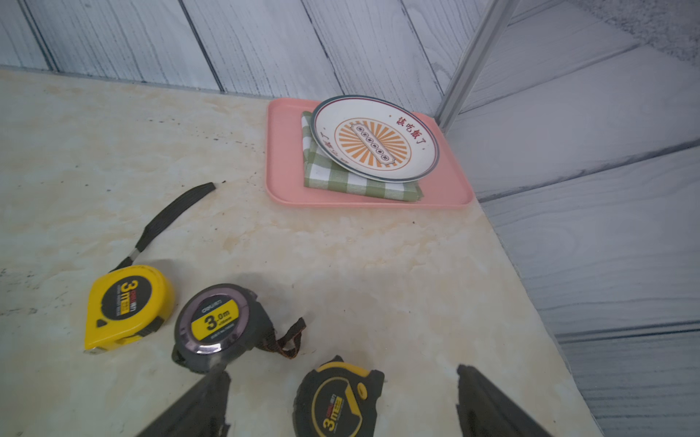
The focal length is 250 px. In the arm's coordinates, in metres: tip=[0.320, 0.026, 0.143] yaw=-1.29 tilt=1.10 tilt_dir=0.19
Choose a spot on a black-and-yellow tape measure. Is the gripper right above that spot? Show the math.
Black-and-yellow tape measure: pixel (337, 401)
Where the gripper would land: (320, 395)
Gap right in the picture ≈ 0.012 m
Gap up in the picture ≈ -0.004 m
Picture right, in the arm's axes = (cos(yaw), sin(yaw)) = (cos(-1.29), sin(-1.29)) = (0.277, -0.961)
Picture up, in the arm's axes = (-sin(yaw), cos(yaw)) = (0.961, 0.277)
Move = gap right × picture right + gap up × picture up = 0.012 × (0.277, -0.961) + (-0.004) × (0.961, 0.277) = (-0.001, -0.013) m
New position = tip + move = (0.320, 0.026) + (-0.001, -0.013) = (0.319, 0.013) m
Length of the move = √((-0.001)² + (-0.013)²) = 0.013 m
Lined up (within 0.02 m)? 0.013 < 0.02, so yes
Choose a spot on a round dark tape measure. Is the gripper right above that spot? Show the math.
Round dark tape measure: pixel (219, 325)
Where the gripper would land: (320, 395)
Gap right in the picture ≈ -0.078 m
Gap up in the picture ≈ 0.038 m
Picture right, in the arm's axes = (cos(yaw), sin(yaw)) = (cos(-1.29), sin(-1.29)) = (0.277, -0.961)
Picture up, in the arm's axes = (-sin(yaw), cos(yaw)) = (0.961, 0.277)
Move = gap right × picture right + gap up × picture up = -0.078 × (0.277, -0.961) + 0.038 × (0.961, 0.277) = (0.015, 0.085) m
New position = tip + move = (0.320, 0.026) + (0.015, 0.085) = (0.335, 0.111) m
Length of the move = √(0.015² + 0.085²) = 0.086 m
Lined up (within 0.02 m)? 0.086 ≥ 0.02, so no
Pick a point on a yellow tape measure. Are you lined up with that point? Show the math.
Yellow tape measure: pixel (129, 306)
Where the gripper would land: (320, 395)
Gap right in the picture ≈ -0.154 m
Gap up in the picture ≈ 0.053 m
Picture right, in the arm's axes = (cos(yaw), sin(yaw)) = (cos(-1.29), sin(-1.29)) = (0.277, -0.961)
Picture up, in the arm's axes = (-sin(yaw), cos(yaw)) = (0.961, 0.277)
Move = gap right × picture right + gap up × picture up = -0.154 × (0.277, -0.961) + 0.053 × (0.961, 0.277) = (0.008, 0.163) m
New position = tip + move = (0.320, 0.026) + (0.008, 0.163) = (0.328, 0.189) m
Length of the move = √(0.008² + 0.163²) = 0.163 m
Lined up (within 0.02 m)? 0.163 ≥ 0.02, so no
